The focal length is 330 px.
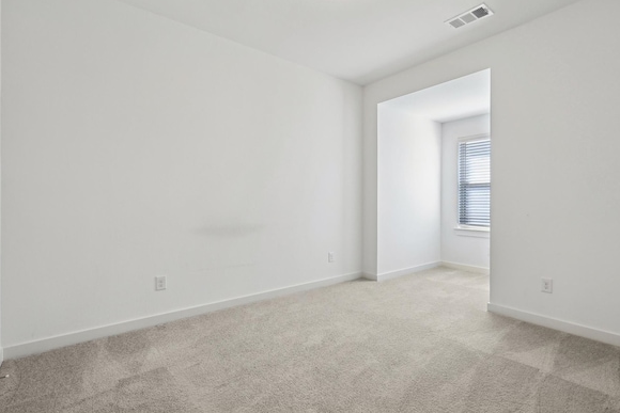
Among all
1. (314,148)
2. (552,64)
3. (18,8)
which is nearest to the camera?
(18,8)

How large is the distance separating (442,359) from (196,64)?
316 cm

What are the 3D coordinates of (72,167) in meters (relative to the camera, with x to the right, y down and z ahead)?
(-1.77, -0.29, 2.44)

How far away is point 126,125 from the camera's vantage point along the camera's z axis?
2.66 meters

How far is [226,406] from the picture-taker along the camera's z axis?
1.72 metres

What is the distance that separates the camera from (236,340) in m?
2.50

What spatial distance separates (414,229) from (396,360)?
295cm

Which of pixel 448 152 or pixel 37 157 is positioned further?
pixel 448 152

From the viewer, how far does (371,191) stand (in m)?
4.41

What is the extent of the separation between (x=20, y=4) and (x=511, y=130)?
13.0ft

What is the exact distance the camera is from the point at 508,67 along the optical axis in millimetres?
2987

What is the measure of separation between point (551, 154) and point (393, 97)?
6.22ft

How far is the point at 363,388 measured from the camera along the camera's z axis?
185 cm

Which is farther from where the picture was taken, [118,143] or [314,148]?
[314,148]

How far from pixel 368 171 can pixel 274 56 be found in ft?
6.18

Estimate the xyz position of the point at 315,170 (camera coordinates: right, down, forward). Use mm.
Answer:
(73, -444, 3965)

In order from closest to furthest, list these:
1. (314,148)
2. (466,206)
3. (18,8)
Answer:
(18,8)
(314,148)
(466,206)

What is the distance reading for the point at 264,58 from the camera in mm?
3476

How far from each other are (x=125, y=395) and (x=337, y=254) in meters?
2.81

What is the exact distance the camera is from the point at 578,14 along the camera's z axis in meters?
2.56

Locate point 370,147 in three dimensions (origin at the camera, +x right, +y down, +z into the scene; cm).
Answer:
(82, -80, 441)

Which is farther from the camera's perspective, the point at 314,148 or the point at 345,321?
the point at 314,148

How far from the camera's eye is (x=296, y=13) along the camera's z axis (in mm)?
2762
